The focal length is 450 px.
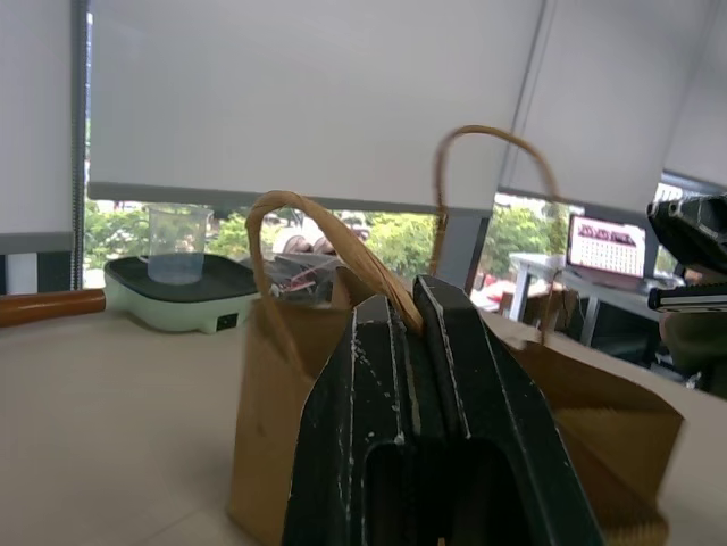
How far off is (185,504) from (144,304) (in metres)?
0.30

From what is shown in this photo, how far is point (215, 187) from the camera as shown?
77.5 cm

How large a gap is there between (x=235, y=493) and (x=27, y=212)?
518 mm

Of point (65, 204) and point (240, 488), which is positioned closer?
point (240, 488)

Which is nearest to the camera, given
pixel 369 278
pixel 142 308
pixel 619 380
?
pixel 369 278

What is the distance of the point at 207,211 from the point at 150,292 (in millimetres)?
134

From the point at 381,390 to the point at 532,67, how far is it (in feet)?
4.92

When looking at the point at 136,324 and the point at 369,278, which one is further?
the point at 136,324

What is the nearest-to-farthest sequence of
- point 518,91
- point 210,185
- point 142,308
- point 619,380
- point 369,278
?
point 369,278 < point 619,380 < point 142,308 < point 210,185 < point 518,91

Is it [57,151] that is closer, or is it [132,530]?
[132,530]

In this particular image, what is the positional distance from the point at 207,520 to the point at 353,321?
0.27 metres

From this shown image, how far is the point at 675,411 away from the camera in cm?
22.6

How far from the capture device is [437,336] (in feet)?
0.23

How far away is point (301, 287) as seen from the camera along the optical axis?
68.5 cm

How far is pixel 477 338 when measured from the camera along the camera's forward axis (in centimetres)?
6.9

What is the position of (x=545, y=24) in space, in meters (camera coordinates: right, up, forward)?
(0.532, 0.738, 1.309)

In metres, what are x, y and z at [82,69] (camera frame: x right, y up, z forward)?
(-0.358, 0.261, 0.563)

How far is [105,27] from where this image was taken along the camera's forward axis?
0.59 meters

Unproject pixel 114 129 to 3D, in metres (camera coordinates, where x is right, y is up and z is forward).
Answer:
(-0.356, 0.208, 0.632)

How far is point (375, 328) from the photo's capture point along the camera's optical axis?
0.237 feet

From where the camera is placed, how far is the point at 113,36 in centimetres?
59.9

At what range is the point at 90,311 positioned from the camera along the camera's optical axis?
50.8 centimetres

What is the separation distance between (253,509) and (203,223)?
42.2 cm
